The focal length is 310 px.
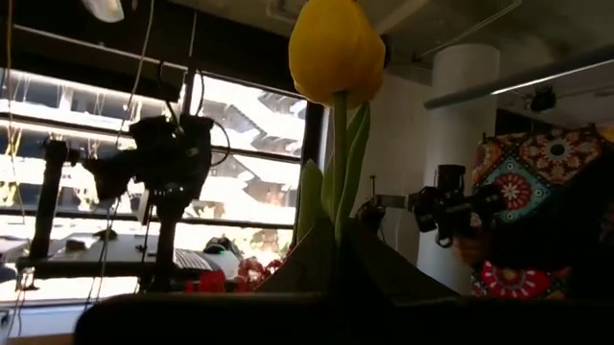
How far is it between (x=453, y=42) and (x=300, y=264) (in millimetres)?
3654

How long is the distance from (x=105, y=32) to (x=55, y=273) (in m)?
2.712

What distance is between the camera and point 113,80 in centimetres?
304.1

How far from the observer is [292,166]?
153.83 inches

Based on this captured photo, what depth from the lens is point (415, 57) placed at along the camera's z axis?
3.470m

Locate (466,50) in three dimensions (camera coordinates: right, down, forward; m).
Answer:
(1.568, -1.257, 3.077)

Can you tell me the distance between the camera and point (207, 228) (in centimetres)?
351.8

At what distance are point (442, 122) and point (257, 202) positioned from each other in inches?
89.54

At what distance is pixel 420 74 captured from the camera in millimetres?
3628

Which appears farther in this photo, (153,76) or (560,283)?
(153,76)

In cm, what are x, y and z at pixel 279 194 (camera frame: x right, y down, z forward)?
(-37.3, 22.5, 384.1)

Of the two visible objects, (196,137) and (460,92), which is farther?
(460,92)

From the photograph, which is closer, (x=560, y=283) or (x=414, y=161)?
(x=560, y=283)

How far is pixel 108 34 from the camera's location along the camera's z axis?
2868 millimetres

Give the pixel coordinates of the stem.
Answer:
[338, 192]

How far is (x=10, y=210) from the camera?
278.8 cm

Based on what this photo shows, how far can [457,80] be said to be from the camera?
309.5cm

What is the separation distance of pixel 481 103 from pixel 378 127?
116.9cm
